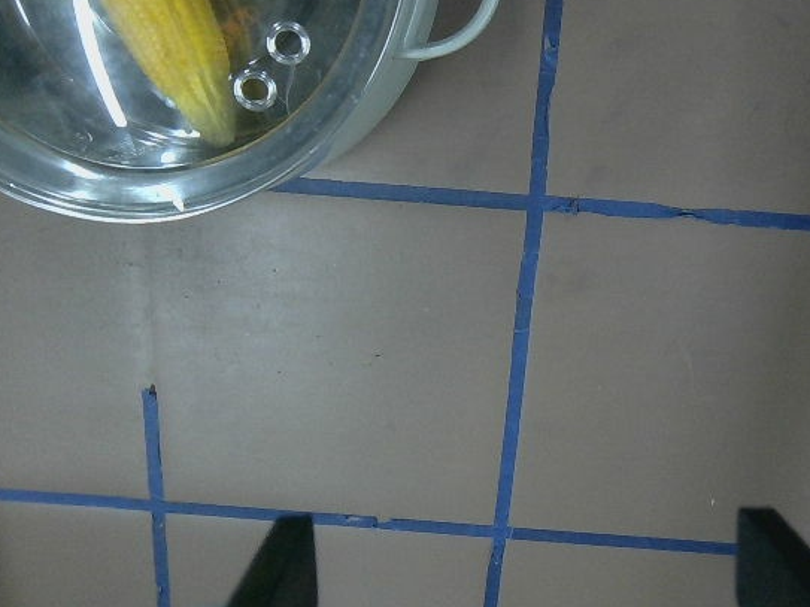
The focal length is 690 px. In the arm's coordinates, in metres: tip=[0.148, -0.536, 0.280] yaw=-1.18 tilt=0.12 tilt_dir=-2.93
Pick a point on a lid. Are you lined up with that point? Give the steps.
Lid: pixel (78, 142)
Spot straight below the gripper: (498, 265)
Offset right in the image ≈ -0.187 m
Offset up in the image ≈ 0.084 m
Image right, in the arm's axes = (cos(yaw), sin(yaw)) = (cos(-1.18), sin(-1.18)) = (0.381, -0.925)
Image up, in the arm's axes = (-sin(yaw), cos(yaw)) = (0.925, 0.381)
Move = offset right × image right + offset up × image up = -0.187 × (0.381, -0.925) + 0.084 × (0.925, 0.381) = (0.006, 0.205) m
Goal = tip + move = (0.148, -0.536) + (0.006, 0.205) = (0.154, -0.331) m
Distance to move = √(0.006² + 0.205²) = 0.205 m
Lined up (within 0.02 m)? 0.205 ≥ 0.02, so no
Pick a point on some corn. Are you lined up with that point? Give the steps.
Corn: pixel (175, 30)
Spot straight below the gripper: (498, 265)
Offset right in the image ≈ -0.148 m
Offset up in the image ≈ 0.132 m
Image right, in the arm's axes = (cos(yaw), sin(yaw)) = (cos(-1.18), sin(-1.18)) = (0.381, -0.925)
Image up, in the arm's axes = (-sin(yaw), cos(yaw)) = (0.925, 0.381)
Move = offset right × image right + offset up × image up = -0.148 × (0.381, -0.925) + 0.132 × (0.925, 0.381) = (0.066, 0.187) m
Goal = tip + move = (0.148, -0.536) + (0.066, 0.187) = (0.214, -0.349) m
Distance to move = √(0.066² + 0.187²) = 0.198 m
Lined up (within 0.02 m)? 0.198 ≥ 0.02, so no
